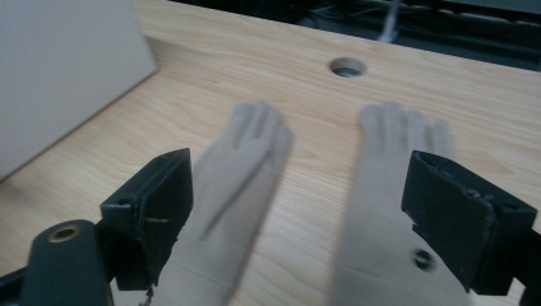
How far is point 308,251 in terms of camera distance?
0.703 ft

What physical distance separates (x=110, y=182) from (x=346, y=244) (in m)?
0.23

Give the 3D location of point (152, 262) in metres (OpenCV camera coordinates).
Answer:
(-0.030, 0.028, 0.070)

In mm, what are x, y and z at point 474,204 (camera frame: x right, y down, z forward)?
(49, 12, 66)

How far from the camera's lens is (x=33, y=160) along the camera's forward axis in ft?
0.96

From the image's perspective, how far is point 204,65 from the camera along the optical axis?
397 millimetres

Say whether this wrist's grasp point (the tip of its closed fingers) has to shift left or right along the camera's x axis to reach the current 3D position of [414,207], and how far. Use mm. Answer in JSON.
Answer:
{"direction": "right", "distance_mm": 37}

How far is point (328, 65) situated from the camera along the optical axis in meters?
0.38

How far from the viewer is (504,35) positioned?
1.53 m

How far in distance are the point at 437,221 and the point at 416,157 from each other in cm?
2.0

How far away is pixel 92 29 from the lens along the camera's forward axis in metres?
0.30

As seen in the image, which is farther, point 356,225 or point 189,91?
point 189,91

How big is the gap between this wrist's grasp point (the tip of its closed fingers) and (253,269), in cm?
12.8

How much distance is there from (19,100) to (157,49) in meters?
0.21

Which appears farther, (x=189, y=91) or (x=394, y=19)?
(x=394, y=19)

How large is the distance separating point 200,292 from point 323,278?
0.09 m

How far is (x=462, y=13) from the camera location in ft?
5.44

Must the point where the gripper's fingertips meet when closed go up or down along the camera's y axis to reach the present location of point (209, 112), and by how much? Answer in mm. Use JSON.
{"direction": "up", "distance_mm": 54}

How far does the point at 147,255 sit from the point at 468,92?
0.39 metres

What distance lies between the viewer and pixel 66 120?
1.014 ft

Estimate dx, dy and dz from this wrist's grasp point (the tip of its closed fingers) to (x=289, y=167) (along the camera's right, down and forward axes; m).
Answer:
(0.010, 0.008, 0.157)

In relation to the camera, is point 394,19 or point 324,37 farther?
point 394,19

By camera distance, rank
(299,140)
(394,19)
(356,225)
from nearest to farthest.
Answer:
(356,225), (299,140), (394,19)

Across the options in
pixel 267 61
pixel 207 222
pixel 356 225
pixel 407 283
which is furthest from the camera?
pixel 267 61

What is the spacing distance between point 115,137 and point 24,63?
10.1 centimetres

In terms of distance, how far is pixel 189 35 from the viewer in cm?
46.1

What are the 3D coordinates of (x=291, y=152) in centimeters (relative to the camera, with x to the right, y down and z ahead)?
(2.2, 0.0, 28.2)
